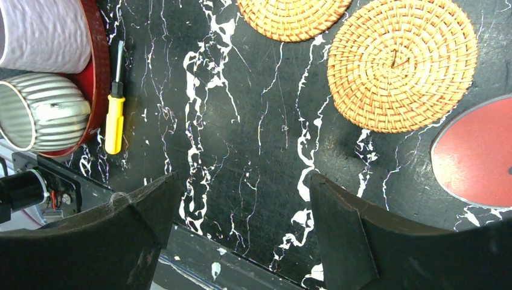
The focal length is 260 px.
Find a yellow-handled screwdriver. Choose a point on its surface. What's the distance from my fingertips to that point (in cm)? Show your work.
Where the fingertips would meet: at (242, 178), depth ≈ 14.9 cm
Yellow-handled screwdriver: at (116, 99), depth ≈ 31.9 cm
Forward = object depth − fingertip depth = 31.9 − 14.9 = 17.0 cm
Right of the fingertips ≈ -16.4 cm
Down from the fingertips ≈ -7.7 cm
Straight-line distance = √(forward² + right² + down²) = √(17.0² + (-16.4)² + (-7.7)²) = 24.8 cm
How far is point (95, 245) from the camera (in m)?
0.071
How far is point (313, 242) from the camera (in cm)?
26.2
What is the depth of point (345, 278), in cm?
9.2
